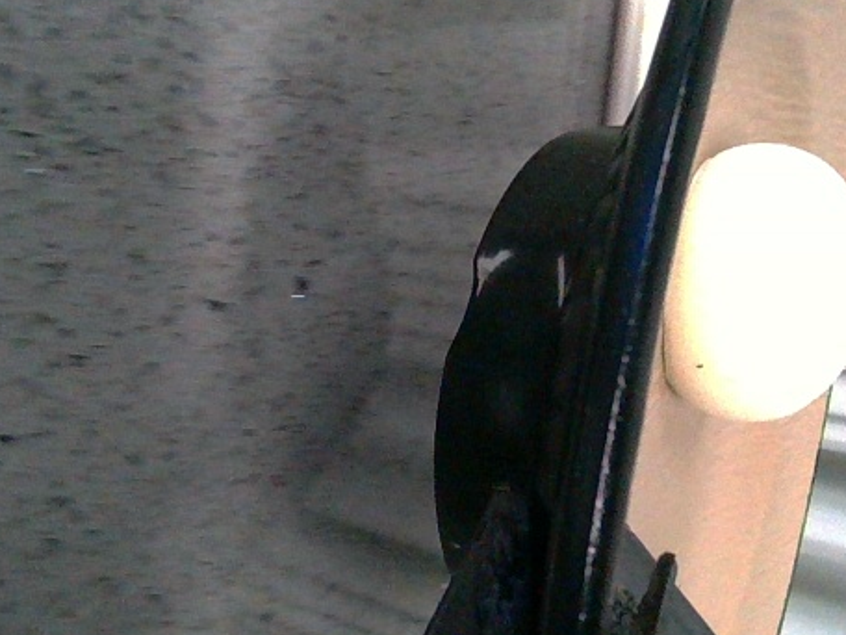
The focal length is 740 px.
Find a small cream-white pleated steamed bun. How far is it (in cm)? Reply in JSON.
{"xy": [772, 303], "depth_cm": 14.3}
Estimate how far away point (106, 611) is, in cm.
12.3
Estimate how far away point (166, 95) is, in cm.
11.9
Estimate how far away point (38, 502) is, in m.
0.11
